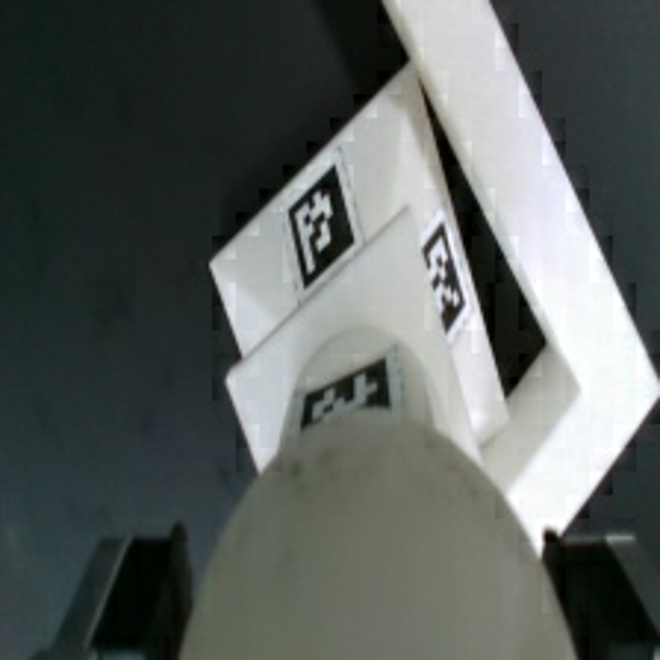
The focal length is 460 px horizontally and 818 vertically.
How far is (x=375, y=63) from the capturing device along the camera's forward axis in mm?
174

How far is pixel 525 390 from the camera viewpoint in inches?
7.12

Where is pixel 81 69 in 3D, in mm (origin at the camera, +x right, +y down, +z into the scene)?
(-96, -55, 177)

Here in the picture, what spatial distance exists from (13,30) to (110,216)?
5.1cm

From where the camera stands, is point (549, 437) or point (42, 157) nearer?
point (549, 437)

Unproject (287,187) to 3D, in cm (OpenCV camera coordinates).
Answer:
(-1.7, -2.9, 17.1)

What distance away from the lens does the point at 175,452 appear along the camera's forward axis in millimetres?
202

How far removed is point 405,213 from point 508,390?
0.092 m

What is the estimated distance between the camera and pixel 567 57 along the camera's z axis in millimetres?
172

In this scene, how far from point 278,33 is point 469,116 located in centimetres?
7.3

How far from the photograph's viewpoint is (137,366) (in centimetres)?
19.6

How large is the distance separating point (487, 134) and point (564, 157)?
4.9 cm

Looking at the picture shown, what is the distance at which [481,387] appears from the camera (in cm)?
17.1

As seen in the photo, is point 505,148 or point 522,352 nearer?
point 505,148

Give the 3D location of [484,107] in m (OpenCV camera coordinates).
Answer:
(0.047, -0.038, 0.146)

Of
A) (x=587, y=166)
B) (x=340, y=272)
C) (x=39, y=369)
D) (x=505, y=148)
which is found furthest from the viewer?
(x=39, y=369)

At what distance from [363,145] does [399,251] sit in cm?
5.1

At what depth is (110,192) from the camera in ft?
0.606

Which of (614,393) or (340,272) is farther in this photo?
(614,393)

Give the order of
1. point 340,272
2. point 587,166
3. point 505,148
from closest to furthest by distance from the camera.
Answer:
1. point 340,272
2. point 505,148
3. point 587,166

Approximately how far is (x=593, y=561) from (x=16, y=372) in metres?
0.215

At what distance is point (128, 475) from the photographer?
0.670 feet

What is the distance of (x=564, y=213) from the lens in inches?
5.94
